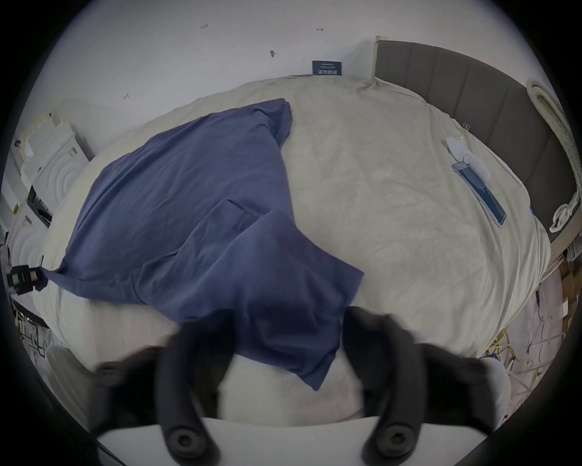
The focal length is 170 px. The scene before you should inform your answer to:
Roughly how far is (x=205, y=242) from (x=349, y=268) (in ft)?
0.610

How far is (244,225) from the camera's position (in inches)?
8.61

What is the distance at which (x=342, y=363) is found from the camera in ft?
0.386

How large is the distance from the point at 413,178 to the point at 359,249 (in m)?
0.156

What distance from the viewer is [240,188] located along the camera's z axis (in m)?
0.199

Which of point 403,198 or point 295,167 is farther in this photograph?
point 295,167

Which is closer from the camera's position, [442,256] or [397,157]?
[442,256]

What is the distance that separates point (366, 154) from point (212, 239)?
0.845 ft

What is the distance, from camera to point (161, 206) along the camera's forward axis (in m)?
0.205

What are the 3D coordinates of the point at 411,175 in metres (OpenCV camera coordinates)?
(0.179, -0.086, 0.208)

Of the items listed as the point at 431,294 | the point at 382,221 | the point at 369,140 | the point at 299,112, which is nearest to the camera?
the point at 431,294

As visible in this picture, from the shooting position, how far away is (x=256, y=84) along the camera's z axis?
2.124ft

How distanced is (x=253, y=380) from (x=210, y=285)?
10.6 centimetres

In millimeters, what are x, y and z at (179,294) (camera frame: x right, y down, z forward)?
(-140, 77, 179)

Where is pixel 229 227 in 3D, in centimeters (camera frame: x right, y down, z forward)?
(-8.3, -0.7, 22.1)

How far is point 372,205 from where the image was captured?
0.604ft

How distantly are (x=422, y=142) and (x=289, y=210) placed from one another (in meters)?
0.324

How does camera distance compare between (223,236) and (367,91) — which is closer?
(223,236)

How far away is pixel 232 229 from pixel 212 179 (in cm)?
7.9

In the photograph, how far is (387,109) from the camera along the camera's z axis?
0.343 meters

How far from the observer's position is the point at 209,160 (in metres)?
0.243

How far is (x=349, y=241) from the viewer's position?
0.538 ft

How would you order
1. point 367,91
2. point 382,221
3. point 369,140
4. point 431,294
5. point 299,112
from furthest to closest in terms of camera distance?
1. point 367,91
2. point 299,112
3. point 369,140
4. point 382,221
5. point 431,294
